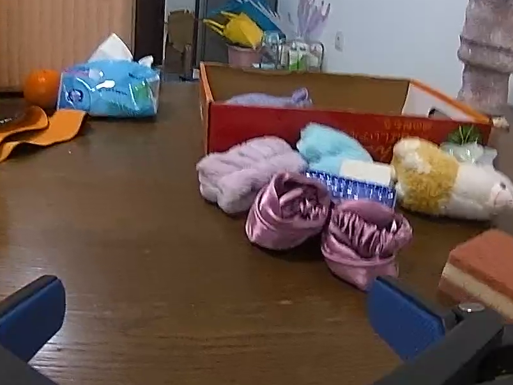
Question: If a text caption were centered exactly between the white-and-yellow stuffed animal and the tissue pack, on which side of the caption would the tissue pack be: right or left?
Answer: left

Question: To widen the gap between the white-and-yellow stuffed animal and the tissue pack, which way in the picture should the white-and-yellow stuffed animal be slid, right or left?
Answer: right

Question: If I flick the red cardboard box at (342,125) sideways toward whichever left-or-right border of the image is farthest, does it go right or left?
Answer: left

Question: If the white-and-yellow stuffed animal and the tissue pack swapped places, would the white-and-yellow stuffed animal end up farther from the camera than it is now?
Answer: yes

